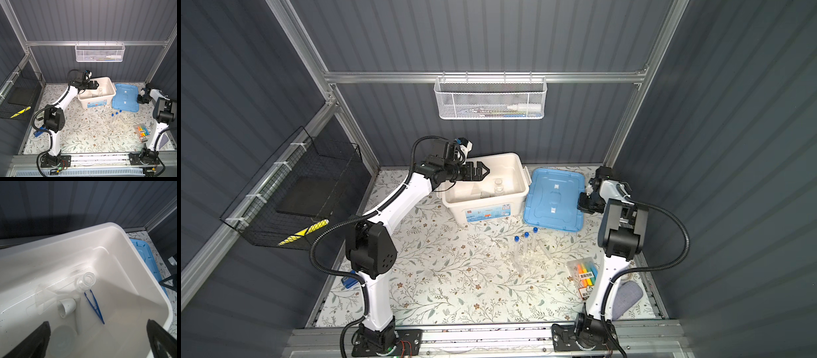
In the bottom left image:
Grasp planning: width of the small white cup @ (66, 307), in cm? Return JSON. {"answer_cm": 5.3}
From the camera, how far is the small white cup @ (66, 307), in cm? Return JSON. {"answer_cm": 24.7}
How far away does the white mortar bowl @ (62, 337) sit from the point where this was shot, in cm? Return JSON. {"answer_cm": 25.6}
